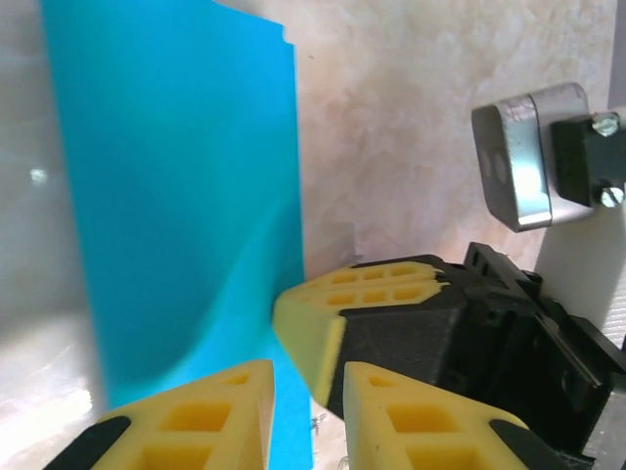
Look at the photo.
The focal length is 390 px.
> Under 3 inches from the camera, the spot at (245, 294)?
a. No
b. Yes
a. No
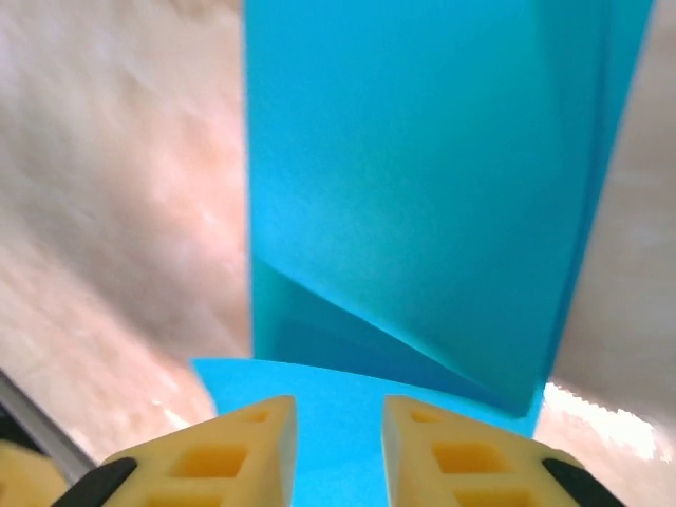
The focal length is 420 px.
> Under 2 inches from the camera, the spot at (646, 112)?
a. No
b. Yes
a. No
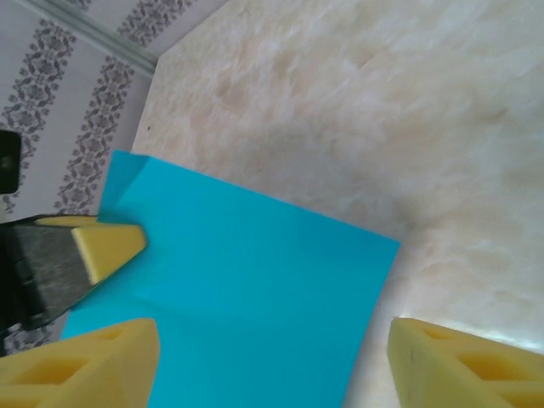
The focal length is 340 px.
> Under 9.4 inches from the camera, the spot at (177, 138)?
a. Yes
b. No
b. No
